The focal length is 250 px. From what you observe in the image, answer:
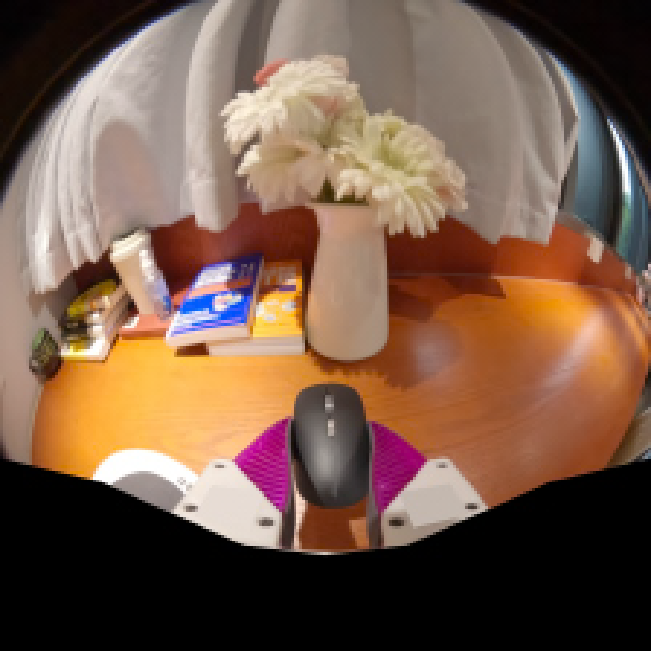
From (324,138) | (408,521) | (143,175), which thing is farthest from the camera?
(143,175)

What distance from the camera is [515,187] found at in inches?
9.83

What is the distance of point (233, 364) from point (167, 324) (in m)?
0.161

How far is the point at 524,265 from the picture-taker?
1.809 ft

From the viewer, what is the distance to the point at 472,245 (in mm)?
511

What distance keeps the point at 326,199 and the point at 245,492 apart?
25.0 centimetres

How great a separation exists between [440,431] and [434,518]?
253mm

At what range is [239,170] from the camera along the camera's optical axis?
224mm

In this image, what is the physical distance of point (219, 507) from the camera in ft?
0.215

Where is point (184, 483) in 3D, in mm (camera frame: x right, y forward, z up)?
(-166, 217, -186)

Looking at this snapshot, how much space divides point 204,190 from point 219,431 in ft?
0.983

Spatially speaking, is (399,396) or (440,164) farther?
(399,396)

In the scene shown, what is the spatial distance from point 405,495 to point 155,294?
1.462ft

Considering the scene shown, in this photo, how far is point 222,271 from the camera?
1.501ft

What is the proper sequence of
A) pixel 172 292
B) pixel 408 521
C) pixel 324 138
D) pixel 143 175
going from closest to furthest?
1. pixel 408 521
2. pixel 324 138
3. pixel 143 175
4. pixel 172 292

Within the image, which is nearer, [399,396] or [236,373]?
[399,396]

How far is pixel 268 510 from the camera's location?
0.225 ft

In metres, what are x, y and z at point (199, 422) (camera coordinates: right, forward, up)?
(-0.167, 0.286, -0.129)

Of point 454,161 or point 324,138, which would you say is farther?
point 454,161

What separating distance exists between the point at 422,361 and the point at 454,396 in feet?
0.245

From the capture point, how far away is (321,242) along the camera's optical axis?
29.4 centimetres

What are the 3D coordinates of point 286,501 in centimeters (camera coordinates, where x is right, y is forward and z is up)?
(-1.5, 7.6, -6.5)

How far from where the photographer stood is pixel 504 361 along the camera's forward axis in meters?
0.353
